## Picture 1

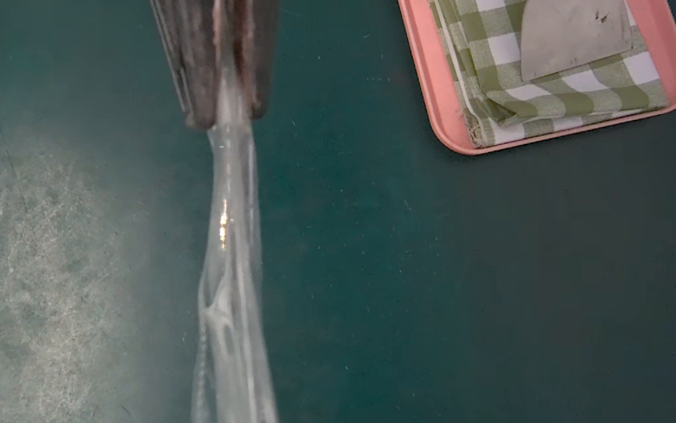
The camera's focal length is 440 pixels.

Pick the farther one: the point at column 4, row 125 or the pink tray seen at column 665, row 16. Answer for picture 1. the pink tray seen at column 665, row 16
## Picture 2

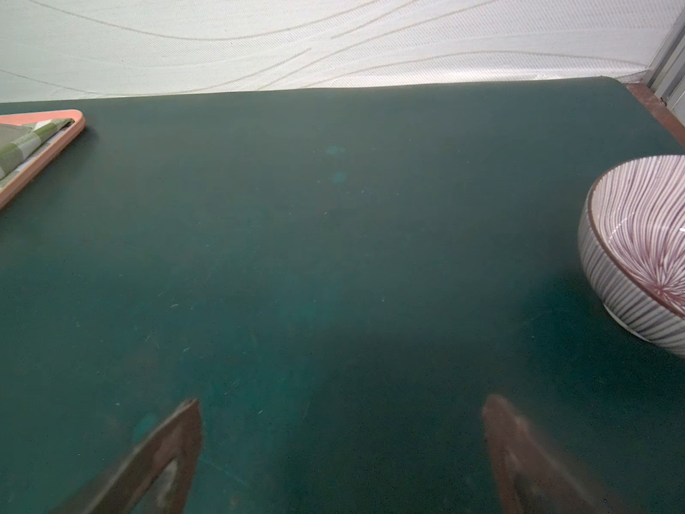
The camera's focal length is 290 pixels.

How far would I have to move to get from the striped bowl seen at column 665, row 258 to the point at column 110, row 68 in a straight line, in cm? 67.1 centimetres
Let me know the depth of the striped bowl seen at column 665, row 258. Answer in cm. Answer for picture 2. 18.1 centimetres
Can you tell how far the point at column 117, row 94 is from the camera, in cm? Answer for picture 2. 45.9 centimetres
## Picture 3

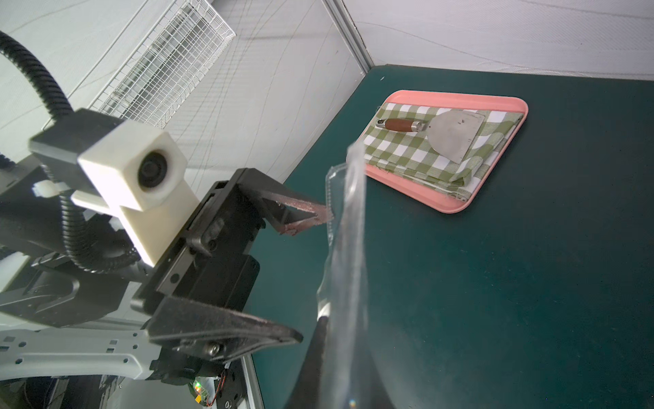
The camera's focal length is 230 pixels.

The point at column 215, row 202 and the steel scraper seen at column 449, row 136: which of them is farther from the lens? the steel scraper seen at column 449, row 136
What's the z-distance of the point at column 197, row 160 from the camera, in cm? 58.1 centimetres
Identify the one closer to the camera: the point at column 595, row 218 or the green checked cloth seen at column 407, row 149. the point at column 595, row 218
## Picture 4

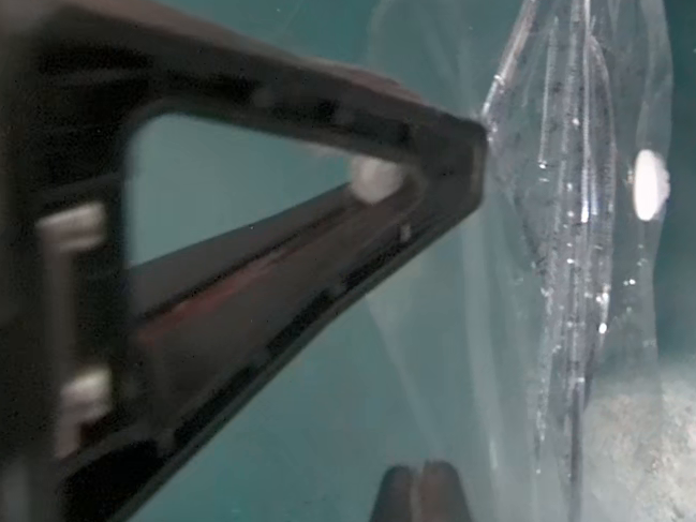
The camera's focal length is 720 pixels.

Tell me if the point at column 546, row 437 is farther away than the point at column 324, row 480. no
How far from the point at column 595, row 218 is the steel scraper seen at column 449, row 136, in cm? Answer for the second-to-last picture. 21.9 centimetres
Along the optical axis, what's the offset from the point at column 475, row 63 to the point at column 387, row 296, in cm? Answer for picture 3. -11.5 centimetres
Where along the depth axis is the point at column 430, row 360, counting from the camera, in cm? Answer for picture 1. 38.3 centimetres
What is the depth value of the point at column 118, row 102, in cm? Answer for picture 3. 44.4 centimetres
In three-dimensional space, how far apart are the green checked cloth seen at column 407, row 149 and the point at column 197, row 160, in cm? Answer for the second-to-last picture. 50.9 centimetres
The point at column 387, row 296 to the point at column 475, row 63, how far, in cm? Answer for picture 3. 48.0 centimetres
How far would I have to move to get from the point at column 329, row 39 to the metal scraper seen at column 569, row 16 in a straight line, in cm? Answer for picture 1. 20.1 centimetres
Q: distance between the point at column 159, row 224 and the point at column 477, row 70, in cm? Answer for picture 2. 40.5 centimetres
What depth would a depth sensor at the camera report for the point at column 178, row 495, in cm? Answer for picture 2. 8.2 centimetres
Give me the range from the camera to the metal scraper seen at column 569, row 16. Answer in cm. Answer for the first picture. 44.2 centimetres
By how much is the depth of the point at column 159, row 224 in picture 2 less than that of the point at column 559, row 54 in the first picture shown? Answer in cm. 17.3 centimetres
